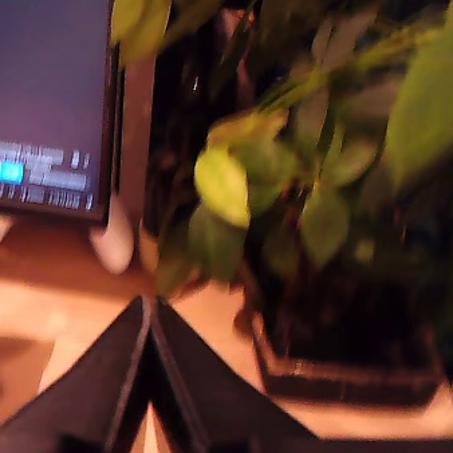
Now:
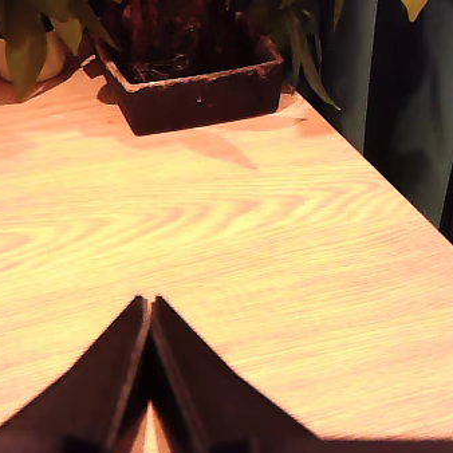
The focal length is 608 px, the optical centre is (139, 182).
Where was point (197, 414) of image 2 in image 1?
on the gripper
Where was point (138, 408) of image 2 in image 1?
on the gripper
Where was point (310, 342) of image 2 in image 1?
out of view
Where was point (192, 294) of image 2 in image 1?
out of view
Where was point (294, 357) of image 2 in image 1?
out of view
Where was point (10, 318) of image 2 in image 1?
out of view
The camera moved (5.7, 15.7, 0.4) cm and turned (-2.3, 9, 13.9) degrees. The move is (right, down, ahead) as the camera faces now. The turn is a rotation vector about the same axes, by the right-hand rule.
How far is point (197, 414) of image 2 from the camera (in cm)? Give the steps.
Same point in image 1: it moves with the camera, so can't triangulate
Depth ≈ 8.4 cm
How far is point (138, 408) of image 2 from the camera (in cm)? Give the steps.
Same point in image 1: it moves with the camera, so can't triangulate
Depth ≈ 10.6 cm
